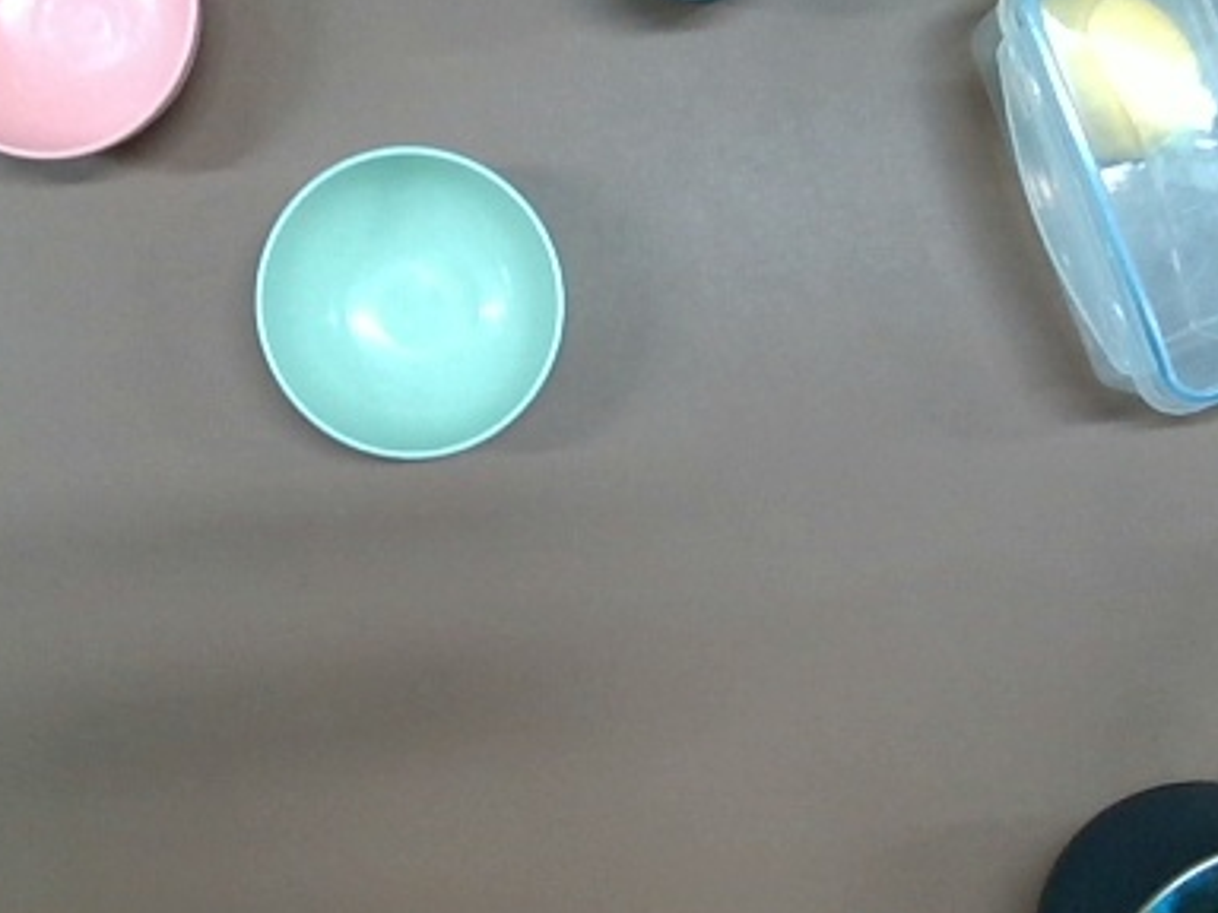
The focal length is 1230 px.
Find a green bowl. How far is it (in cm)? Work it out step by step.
Location: (410, 274)
Edge pixels: (410, 147), (410, 458)
Apparent span = 458 - 147 = 311 px
True span ≈ 13.9 cm
Depth = focal length * true span / apparent span = 1230 * 13.9 / 311 = 55.0 cm
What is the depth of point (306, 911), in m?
0.623
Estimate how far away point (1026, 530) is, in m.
0.595
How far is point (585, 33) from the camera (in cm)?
56.8
